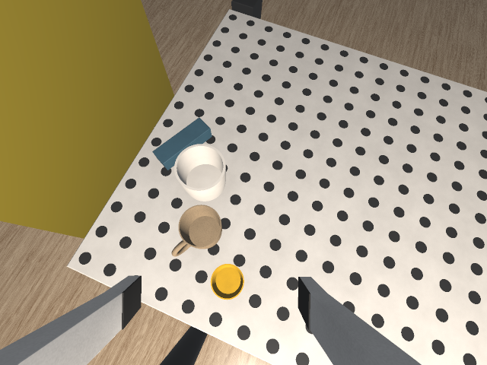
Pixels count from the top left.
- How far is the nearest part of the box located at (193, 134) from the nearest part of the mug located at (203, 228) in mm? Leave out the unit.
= 126
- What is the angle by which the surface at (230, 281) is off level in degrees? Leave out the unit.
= 0
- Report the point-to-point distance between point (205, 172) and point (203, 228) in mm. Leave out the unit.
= 125
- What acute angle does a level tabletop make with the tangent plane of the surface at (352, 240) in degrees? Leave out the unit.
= 0
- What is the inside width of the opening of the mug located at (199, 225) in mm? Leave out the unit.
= 72
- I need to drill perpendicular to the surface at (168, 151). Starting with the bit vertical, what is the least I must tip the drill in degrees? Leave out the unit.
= 0
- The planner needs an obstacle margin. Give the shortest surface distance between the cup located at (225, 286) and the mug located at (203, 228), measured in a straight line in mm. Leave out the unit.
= 38
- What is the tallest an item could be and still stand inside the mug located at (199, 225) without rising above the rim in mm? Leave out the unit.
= 72
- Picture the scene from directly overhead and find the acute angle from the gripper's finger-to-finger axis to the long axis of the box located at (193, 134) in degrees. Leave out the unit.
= 43
